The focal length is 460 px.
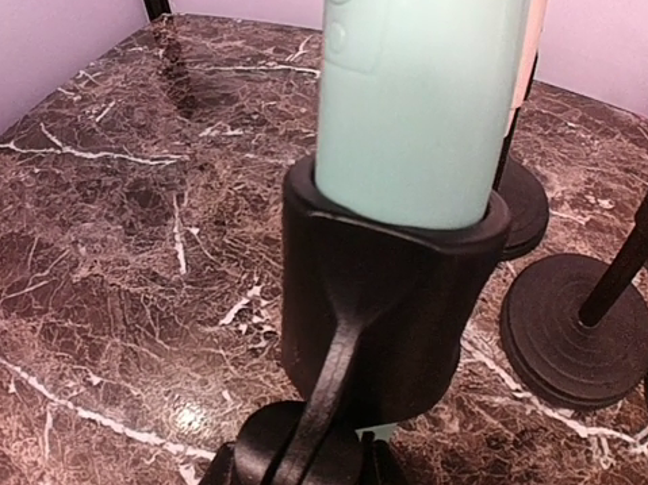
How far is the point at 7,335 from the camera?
29.8 centimetres

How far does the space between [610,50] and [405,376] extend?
520mm

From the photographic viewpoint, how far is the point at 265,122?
0.44 m

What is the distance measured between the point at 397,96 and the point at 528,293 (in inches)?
10.33

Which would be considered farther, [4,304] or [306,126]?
[306,126]

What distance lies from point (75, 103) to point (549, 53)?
1.891 ft

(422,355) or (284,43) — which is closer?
(422,355)

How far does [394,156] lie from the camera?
0.07m

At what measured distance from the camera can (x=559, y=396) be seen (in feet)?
0.81

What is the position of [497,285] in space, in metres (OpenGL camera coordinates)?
(0.122, -0.031, -0.310)

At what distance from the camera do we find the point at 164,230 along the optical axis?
14.11 inches

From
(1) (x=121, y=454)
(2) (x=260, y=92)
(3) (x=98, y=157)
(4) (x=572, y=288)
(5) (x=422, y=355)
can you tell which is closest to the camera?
(5) (x=422, y=355)

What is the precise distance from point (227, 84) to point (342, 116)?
0.46 metres

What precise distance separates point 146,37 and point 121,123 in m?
0.23

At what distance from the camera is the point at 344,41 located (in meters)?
0.06

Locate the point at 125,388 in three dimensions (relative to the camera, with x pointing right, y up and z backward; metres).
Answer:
(-0.129, -0.097, -0.274)

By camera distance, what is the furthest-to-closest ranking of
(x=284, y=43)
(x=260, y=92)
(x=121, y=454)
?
(x=284, y=43), (x=260, y=92), (x=121, y=454)

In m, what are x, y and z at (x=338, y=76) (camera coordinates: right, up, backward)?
(0.002, 0.025, -0.067)

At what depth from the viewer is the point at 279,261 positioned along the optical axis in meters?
0.33

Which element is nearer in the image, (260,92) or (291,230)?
(291,230)

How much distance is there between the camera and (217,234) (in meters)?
0.35

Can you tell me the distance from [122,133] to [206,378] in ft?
0.97

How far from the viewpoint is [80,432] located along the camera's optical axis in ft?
0.83
